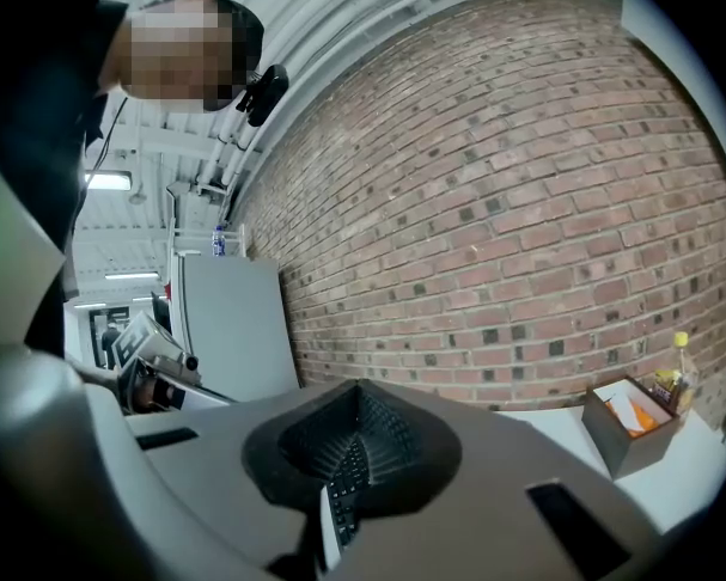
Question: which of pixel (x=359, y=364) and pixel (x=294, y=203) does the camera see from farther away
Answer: pixel (x=294, y=203)

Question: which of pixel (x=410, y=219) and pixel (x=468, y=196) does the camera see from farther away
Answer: pixel (x=410, y=219)

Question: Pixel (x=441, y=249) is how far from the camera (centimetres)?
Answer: approx. 51.6 cm

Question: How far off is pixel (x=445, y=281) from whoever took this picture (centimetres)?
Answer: approx. 51.7 cm

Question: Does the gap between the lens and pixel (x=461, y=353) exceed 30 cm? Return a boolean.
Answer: true

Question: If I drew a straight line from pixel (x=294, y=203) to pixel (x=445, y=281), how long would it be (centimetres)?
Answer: approx. 95.5 cm

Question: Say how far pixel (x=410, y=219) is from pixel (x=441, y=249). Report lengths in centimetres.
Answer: approx. 14.8 cm

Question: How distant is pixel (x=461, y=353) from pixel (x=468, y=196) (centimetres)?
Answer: approx. 47.0 cm

